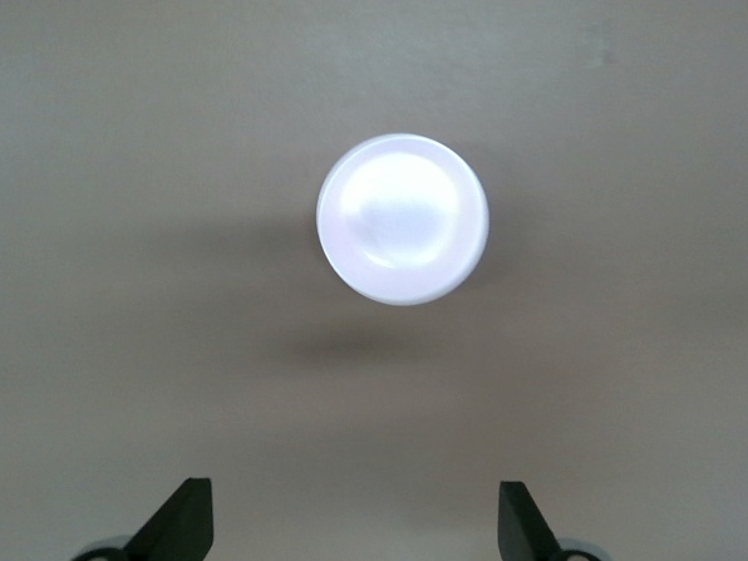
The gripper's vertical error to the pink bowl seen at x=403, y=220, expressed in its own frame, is 110 millimetres up.
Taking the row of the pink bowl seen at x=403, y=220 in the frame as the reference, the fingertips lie below it.
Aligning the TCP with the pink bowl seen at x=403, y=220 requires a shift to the right.
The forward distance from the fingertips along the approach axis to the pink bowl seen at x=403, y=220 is 230 millimetres.
